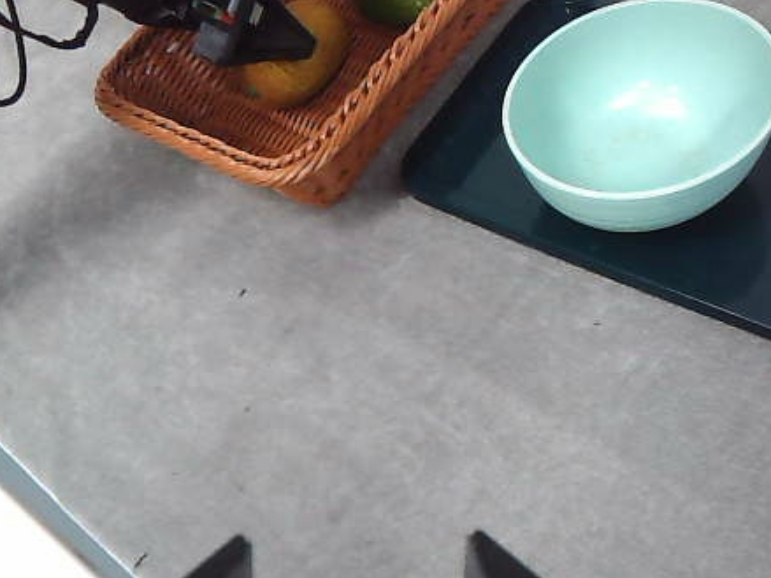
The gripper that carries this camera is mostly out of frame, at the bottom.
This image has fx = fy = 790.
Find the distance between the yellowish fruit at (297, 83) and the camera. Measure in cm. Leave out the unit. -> 46.7
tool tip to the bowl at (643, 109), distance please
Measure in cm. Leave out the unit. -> 35.9
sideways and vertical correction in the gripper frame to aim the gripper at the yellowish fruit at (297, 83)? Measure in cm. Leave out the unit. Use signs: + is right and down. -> [-3.4, -6.1]
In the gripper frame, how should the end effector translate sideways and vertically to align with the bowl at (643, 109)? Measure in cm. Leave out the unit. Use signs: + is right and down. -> [14.8, -4.9]
